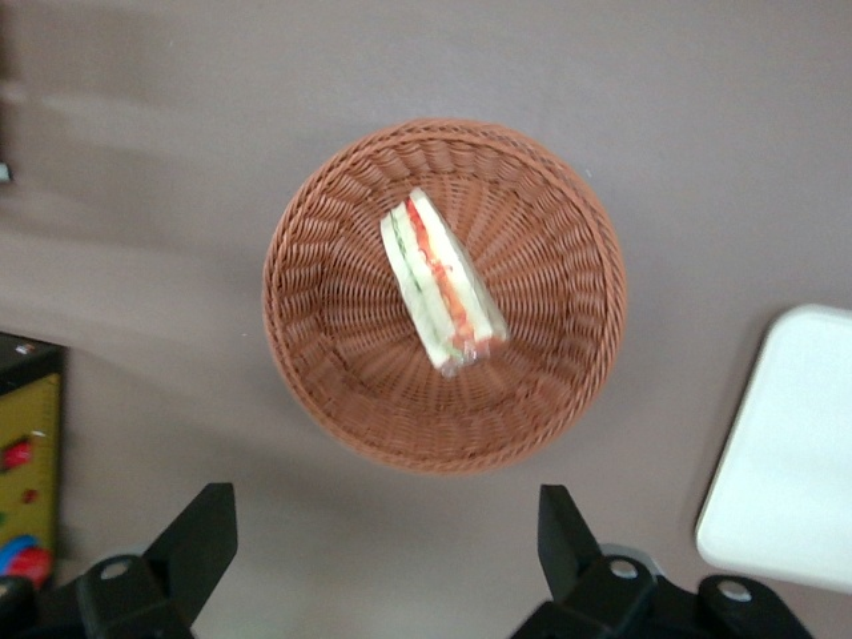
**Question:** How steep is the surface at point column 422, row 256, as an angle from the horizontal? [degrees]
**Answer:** 43°.

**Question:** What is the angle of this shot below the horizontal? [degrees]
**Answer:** 76°.

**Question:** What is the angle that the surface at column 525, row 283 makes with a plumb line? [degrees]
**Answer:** 85°.

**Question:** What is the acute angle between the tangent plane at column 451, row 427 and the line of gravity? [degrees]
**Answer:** 47°.

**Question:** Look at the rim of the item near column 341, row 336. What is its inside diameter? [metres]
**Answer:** 0.273 m.

